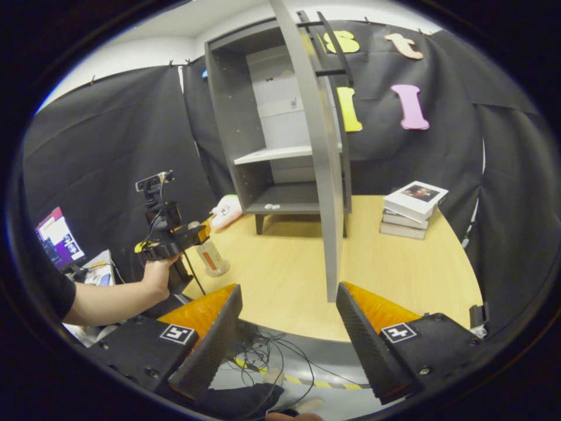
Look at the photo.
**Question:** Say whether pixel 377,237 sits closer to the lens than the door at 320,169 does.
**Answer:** Nope

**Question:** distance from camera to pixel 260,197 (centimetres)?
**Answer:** 66.6

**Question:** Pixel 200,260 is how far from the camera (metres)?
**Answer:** 0.617

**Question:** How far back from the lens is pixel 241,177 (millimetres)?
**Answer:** 589

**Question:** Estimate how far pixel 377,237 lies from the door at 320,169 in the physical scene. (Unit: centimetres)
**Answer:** 47.0

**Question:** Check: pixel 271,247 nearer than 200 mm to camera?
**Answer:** Nope

